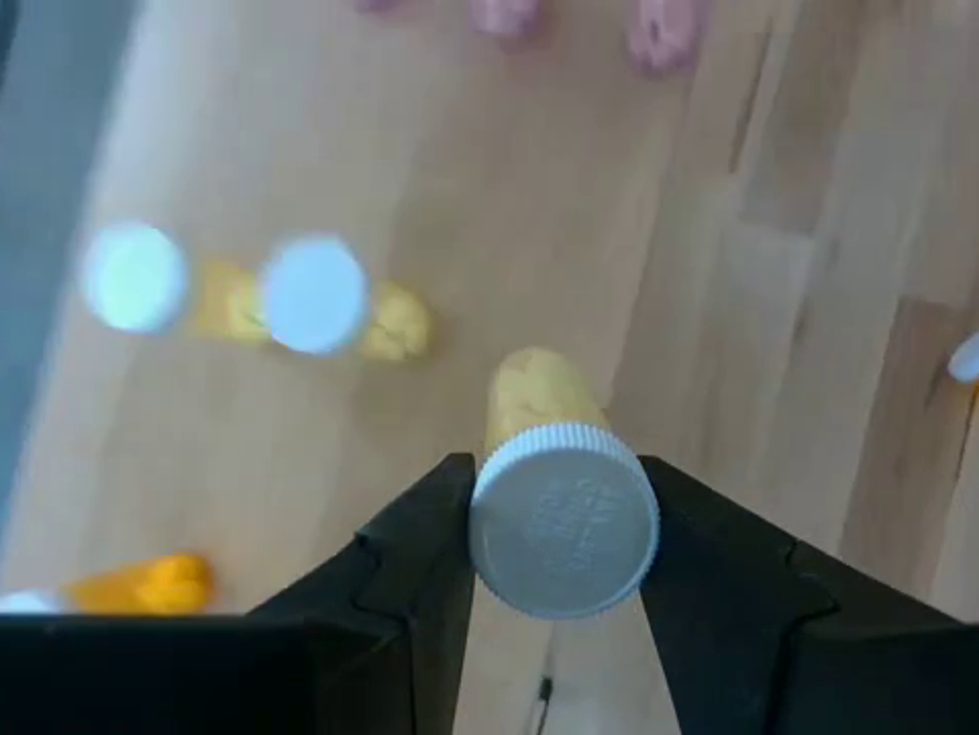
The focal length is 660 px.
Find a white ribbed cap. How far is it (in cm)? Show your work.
Position in the image: (135, 262)
Opposite edges: (135, 223), (135, 331)
Apparent size = 331 - 223 = 108 px
Physical size ≈ 2.6 cm
Distance from the camera = focal length * physical size / apparent size = 660 * 2.6 / 108 = 15.9 cm
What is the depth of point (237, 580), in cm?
21.6
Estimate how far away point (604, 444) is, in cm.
8.8
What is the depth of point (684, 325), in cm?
33.6
